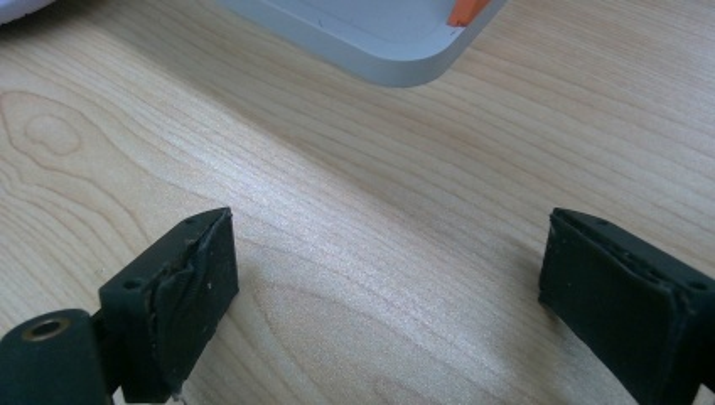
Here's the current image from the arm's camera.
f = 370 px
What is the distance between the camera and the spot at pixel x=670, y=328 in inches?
2.2 inches
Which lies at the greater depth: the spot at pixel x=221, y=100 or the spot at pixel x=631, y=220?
the spot at pixel x=221, y=100
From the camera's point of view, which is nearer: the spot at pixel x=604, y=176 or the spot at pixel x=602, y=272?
the spot at pixel x=602, y=272
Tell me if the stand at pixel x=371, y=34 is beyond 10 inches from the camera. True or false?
false
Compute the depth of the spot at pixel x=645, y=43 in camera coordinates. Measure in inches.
5.7 inches
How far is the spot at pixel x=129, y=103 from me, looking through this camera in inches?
5.2 inches
